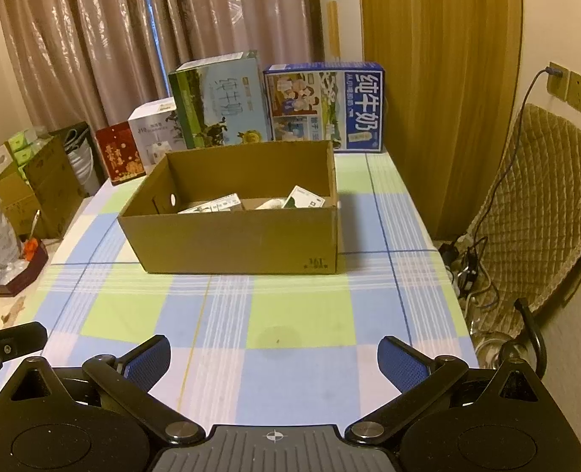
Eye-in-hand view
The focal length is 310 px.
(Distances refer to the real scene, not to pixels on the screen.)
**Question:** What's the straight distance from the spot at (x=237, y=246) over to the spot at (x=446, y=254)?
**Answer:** about 25.8 inches

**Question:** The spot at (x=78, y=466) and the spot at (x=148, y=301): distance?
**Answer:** about 19.3 inches

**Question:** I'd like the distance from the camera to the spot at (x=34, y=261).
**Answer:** about 36.9 inches

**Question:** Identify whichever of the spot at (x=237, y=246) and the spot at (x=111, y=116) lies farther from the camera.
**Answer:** the spot at (x=111, y=116)

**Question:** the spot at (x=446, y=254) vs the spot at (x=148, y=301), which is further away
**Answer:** the spot at (x=446, y=254)

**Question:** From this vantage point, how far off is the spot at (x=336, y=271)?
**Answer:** about 19.4 inches

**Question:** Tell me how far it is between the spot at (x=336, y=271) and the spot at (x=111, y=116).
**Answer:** about 65.7 inches

